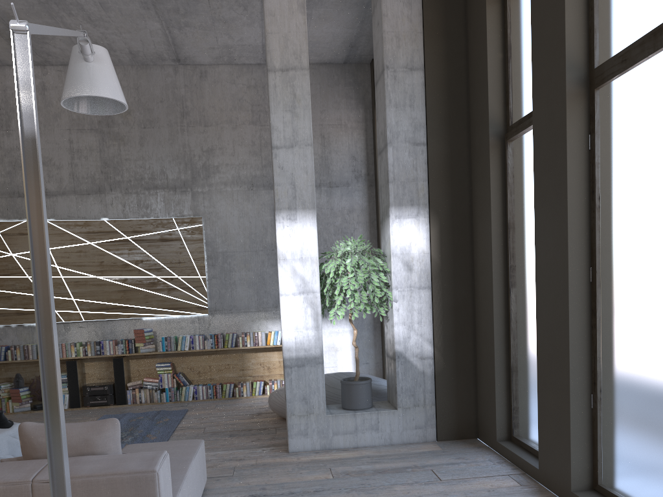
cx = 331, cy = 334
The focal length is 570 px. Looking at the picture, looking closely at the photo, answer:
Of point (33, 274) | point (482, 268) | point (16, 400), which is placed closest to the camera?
point (33, 274)

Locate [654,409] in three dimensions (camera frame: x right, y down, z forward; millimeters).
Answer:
(1980, 465, 3476)

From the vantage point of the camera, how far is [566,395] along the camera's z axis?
13.5 feet

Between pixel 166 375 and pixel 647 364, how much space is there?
685 cm

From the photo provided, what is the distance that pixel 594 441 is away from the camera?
411 centimetres

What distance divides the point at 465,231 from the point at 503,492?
2.67 m

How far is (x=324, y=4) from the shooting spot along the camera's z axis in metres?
6.97

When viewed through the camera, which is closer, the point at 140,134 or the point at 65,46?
the point at 65,46

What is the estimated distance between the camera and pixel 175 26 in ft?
24.2

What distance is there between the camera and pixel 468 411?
597 cm

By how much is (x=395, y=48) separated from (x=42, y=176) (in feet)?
14.5

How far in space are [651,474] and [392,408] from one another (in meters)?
2.81

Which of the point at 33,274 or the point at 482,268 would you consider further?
the point at 482,268

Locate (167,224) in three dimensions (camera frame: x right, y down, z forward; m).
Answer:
(-2.53, -1.69, 8.74)

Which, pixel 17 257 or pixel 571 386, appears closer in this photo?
pixel 571 386

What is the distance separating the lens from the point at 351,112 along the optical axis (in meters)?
8.94

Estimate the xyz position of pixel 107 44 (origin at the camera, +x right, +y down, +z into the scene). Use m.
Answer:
(-3.08, -3.98, 7.81)

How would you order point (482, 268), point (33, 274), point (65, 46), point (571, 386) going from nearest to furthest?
point (33, 274) → point (571, 386) → point (482, 268) → point (65, 46)

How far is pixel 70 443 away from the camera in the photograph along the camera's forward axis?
3.19m

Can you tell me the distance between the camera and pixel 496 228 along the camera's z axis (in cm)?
532

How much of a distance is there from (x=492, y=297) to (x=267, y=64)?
3.12m

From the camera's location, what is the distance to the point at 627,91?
3.56 m

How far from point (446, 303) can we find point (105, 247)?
5463 mm
